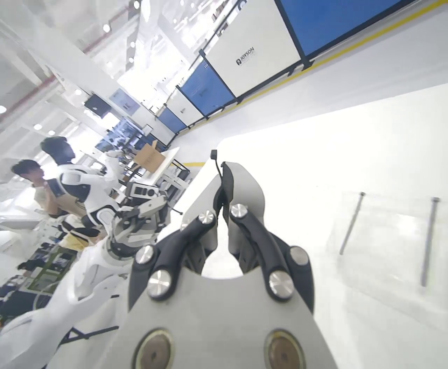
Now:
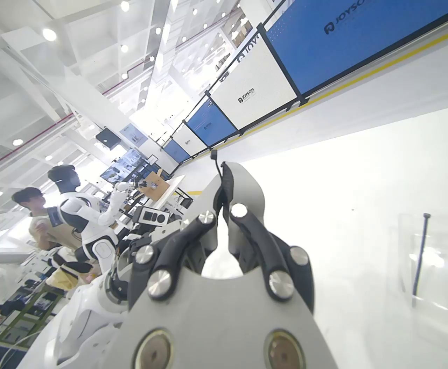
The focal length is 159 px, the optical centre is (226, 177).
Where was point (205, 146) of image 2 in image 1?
[201, 115]
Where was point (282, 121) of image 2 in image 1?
[283, 87]
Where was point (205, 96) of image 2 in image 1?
[200, 57]
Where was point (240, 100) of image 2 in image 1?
[238, 61]
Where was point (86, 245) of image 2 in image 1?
[91, 213]
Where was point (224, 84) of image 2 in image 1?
[222, 39]
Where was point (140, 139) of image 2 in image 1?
[132, 107]
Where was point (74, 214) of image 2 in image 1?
[74, 184]
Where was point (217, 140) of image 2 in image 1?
[213, 109]
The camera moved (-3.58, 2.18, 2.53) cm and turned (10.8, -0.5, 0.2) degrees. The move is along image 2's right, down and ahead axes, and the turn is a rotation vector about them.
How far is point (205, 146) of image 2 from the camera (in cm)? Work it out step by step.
Match in image 1: (201, 115)
Lens distortion: small
Corrected for the turn = (201, 115) rotated by (-10.8, 0.5, -0.2) degrees = (204, 148)
Parallax in y = 148 - 146 = 2 px, too small to triangulate
Depth by eye ≈ 428.0 cm
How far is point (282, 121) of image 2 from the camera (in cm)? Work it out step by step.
Match in image 1: (283, 87)
Lens distortion: small
Corrected for the turn = (283, 87) rotated by (-10.8, 0.5, -0.2) degrees = (280, 123)
Parallax in x = 280 - 282 = -2 px, too small to triangulate
Depth by eye ≈ 234.9 cm
